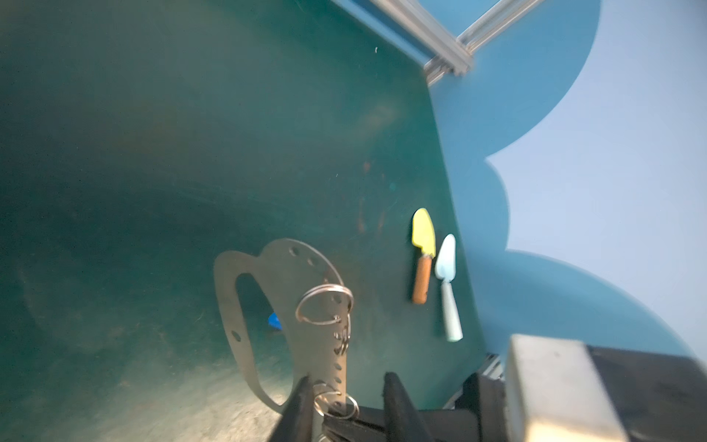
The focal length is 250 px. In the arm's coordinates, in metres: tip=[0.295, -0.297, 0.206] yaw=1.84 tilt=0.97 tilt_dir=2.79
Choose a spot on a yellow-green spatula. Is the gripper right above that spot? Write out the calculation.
Yellow-green spatula: at (423, 231)
Spot straight below the gripper: (213, 345)
Error right in the image ≈ 0.351 m
Error up in the image ≈ 0.173 m
Image right, in the arm's axes = (cos(yaw), sin(yaw)) = (cos(1.84), sin(1.84)) = (-0.266, 0.964)
Image up, in the arm's axes = (-sin(yaw), cos(yaw)) = (-0.964, -0.266)
Move = error right × image right + error up × image up = 0.351 × (-0.266, 0.964) + 0.173 × (-0.964, -0.266) = (-0.260, 0.292) m
Target = tip + move = (0.295, -0.297) + (-0.260, 0.292) = (0.035, -0.005) m
Length of the move = √((-0.260)² + 0.292²) = 0.391 m
Lined up (within 0.02 m)? 0.391 ≥ 0.02, so no
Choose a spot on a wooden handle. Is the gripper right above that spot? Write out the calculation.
Wooden handle: at (425, 260)
Spot straight below the gripper: (213, 345)
Error right in the image ≈ 0.329 m
Error up in the image ≈ 0.115 m
Image right, in the arm's axes = (cos(yaw), sin(yaw)) = (cos(1.84), sin(1.84)) = (-0.266, 0.964)
Image up, in the arm's axes = (-sin(yaw), cos(yaw)) = (-0.964, -0.266)
Move = error right × image right + error up × image up = 0.329 × (-0.266, 0.964) + 0.115 × (-0.964, -0.266) = (-0.198, 0.287) m
Target = tip + move = (0.295, -0.297) + (-0.198, 0.287) = (0.097, -0.010) m
Length of the move = √((-0.198)² + 0.287²) = 0.349 m
Lined up (within 0.02 m)? 0.349 ≥ 0.02, so no
